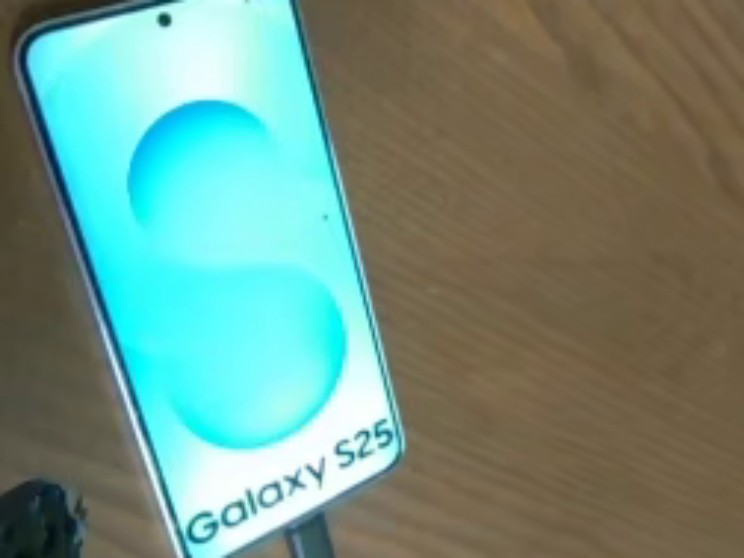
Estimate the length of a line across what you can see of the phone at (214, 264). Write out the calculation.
Real size ≈ 6.7 cm
Edges: (96, 303), (348, 221)
Size in pixels = √((348 − 96)² + (303 − 221)²) = 265 px
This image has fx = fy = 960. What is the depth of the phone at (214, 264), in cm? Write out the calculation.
Depth = focal length × real size ÷ size in pixels = 960 × 6.7 ÷ 265 = 24.3 cm
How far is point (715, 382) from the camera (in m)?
0.38
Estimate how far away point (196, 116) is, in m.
0.23
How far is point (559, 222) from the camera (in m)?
0.32
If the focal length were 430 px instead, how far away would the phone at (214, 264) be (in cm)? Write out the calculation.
Depth = focal length × real size ÷ size in pixels = 430 × 6.7 ÷ 265 = 10.9 cm
